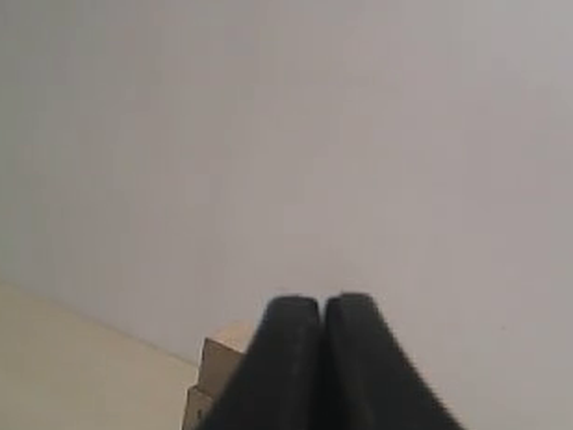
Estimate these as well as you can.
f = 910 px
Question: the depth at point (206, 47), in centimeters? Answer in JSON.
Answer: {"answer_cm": 98.4}

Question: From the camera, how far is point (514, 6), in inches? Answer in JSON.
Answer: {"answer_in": 31.4}

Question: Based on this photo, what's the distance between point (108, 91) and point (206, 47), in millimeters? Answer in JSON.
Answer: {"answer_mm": 155}

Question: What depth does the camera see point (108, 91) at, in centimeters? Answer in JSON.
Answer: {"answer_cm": 107.1}

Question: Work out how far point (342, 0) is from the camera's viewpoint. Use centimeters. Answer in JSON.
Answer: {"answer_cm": 88.6}

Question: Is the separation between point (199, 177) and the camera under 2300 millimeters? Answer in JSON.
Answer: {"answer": true}

